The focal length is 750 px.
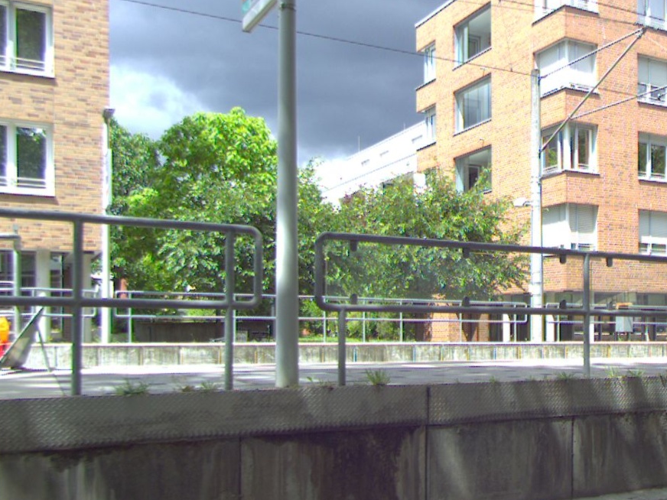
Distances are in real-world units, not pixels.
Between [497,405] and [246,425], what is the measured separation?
1711mm

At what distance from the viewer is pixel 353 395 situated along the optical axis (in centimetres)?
454

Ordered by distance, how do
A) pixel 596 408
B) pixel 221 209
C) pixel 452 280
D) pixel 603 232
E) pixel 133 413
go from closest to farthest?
1. pixel 133 413
2. pixel 596 408
3. pixel 221 209
4. pixel 452 280
5. pixel 603 232

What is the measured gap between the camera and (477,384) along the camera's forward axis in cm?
491

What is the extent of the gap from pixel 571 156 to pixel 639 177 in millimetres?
3038

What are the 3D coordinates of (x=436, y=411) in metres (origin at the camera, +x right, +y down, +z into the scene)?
(0.66, 1.00, 4.74)

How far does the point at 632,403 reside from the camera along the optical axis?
5.32 metres

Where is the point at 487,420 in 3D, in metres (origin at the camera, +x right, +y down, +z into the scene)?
(1.03, 1.10, 4.90)

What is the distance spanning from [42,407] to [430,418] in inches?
86.6

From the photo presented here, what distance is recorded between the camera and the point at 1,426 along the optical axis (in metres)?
3.85

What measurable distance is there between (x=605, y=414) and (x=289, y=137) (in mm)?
2935

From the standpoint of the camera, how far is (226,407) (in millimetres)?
4261

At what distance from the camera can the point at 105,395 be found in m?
4.03

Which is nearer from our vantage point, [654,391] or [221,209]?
[654,391]

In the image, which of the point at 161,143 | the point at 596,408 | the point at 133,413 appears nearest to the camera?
the point at 133,413

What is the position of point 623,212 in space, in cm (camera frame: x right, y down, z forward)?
(1054, -134, 2636)

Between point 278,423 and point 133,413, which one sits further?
point 278,423

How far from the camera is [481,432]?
4858 millimetres

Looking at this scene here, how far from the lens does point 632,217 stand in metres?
26.8

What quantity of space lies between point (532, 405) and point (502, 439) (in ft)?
1.02

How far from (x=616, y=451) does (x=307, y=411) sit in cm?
245

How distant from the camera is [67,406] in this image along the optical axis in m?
3.95

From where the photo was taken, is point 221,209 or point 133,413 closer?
point 133,413
